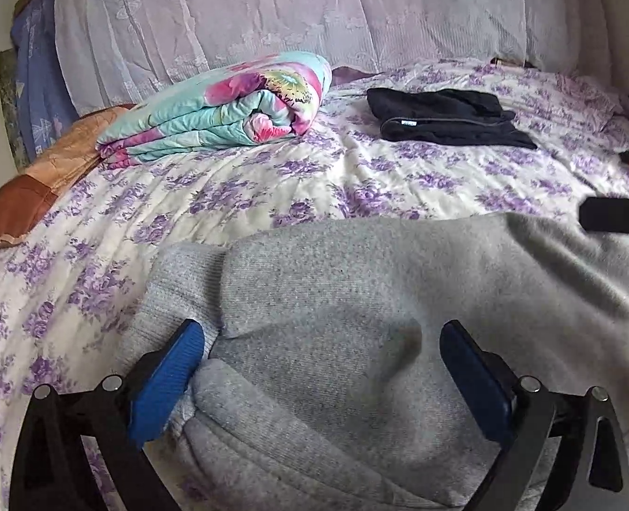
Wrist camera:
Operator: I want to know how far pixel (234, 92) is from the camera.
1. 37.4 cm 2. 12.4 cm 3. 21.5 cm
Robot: 1
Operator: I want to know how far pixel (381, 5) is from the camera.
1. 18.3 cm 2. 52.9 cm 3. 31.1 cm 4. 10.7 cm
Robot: 2
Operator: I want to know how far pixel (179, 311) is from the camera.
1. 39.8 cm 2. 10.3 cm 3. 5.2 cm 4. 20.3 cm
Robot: 2
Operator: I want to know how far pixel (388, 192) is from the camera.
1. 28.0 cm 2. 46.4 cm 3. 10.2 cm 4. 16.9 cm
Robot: 1
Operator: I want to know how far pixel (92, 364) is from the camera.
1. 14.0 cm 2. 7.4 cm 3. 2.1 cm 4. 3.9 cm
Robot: 1
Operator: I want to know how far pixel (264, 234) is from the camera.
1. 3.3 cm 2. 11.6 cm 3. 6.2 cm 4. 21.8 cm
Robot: 2
